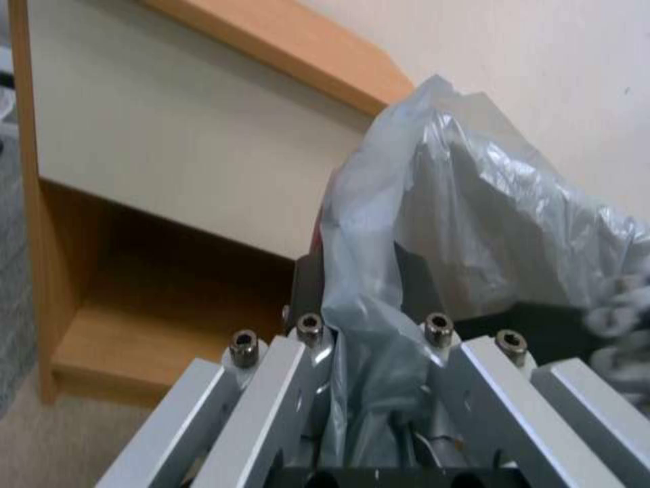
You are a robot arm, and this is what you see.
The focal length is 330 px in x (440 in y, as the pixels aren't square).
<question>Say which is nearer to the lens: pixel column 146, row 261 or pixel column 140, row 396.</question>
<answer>Should be pixel column 140, row 396.</answer>
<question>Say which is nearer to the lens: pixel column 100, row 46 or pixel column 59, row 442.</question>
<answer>Should be pixel column 100, row 46.</answer>
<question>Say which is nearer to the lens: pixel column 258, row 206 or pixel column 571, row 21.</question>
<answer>Should be pixel column 258, row 206.</answer>
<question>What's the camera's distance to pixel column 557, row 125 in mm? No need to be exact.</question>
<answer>Close to 742 millimeters.</answer>
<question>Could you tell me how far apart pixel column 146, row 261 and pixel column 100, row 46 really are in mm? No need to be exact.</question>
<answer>The distance is about 362 millimeters.</answer>
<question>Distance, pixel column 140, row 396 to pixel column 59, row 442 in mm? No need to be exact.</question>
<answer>roughly 96 millimeters</answer>
